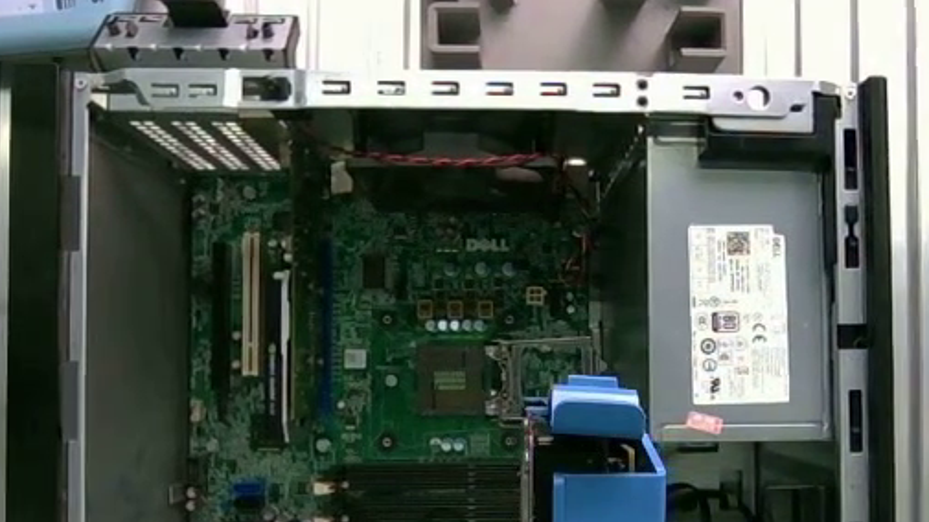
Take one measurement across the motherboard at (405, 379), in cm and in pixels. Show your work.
Physical size ≈ 22.0 cm
Opposite edges: (191, 377), (554, 381)
Size in pixels = √((554 - 191)² + (381 - 377)²) = 363 px
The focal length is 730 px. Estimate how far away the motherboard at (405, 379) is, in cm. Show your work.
Distance = focal length · physical size / size in pixels = 730 · 22.0 / 363 = 44.2 cm
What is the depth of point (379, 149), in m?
0.314
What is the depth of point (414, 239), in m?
0.448
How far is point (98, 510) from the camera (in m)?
0.338
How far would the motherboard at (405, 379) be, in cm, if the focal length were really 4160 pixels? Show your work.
Distance = focal length · physical size / size in pixels = 4160 · 22.0 / 363 = 252.1 cm
